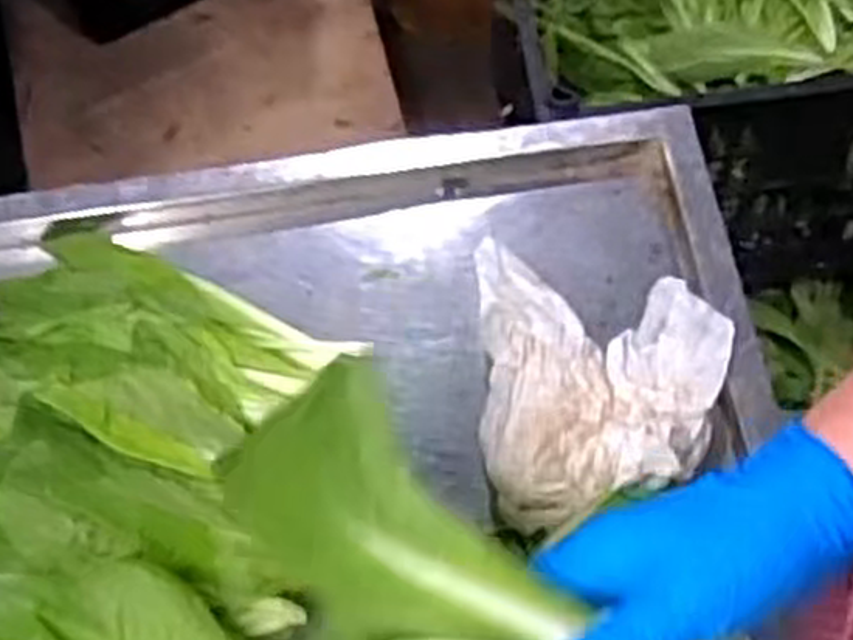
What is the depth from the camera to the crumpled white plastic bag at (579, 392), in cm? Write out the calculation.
Edge pixels: (507, 247), (507, 533)
True size across the line of sight ~ 14.1 cm
Size in pixels = 533 - 247 = 286 px
Focal length ~ 1190 px
Distance from the camera = focal length * true size / size in pixels = 1190 * 14.1 / 286 = 58.7 cm
